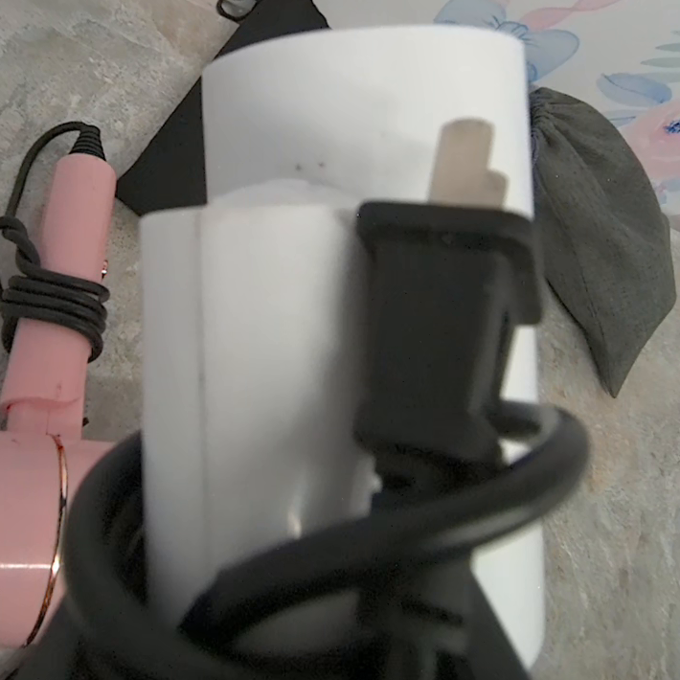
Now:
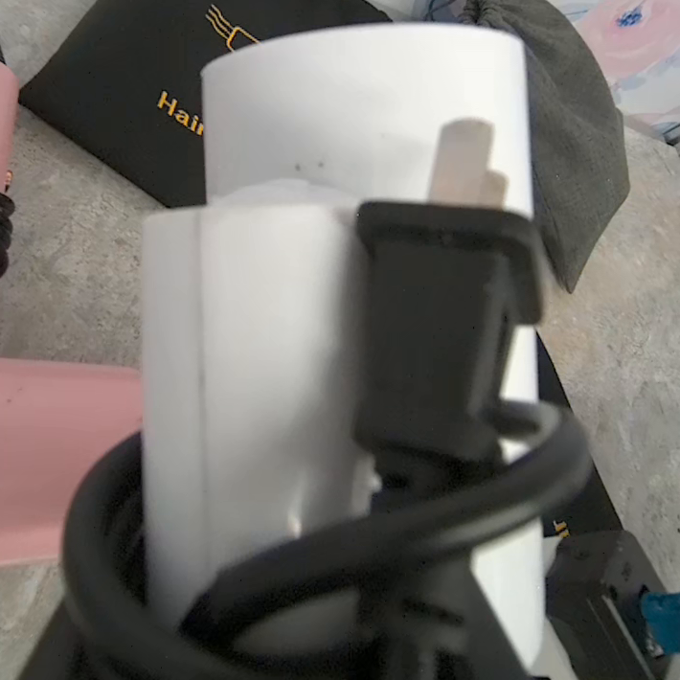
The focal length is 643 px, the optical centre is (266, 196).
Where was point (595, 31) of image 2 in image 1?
[642, 136]
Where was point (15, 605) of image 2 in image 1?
hidden
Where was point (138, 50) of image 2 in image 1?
hidden
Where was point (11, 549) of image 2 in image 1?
hidden
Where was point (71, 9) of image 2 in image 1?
[158, 105]
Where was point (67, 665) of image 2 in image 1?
on the gripper
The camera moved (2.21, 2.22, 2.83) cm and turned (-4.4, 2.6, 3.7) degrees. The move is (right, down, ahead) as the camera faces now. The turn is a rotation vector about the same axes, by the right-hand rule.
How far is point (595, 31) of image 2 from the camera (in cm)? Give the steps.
Same point in image 1: (642, 136)
Lens distortion: small, but non-square pixels can throw off triangulation
Depth ≈ 66.7 cm
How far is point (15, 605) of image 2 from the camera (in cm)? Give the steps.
Same point in image 1: hidden, so can't triangulate
Depth ≈ 24.5 cm
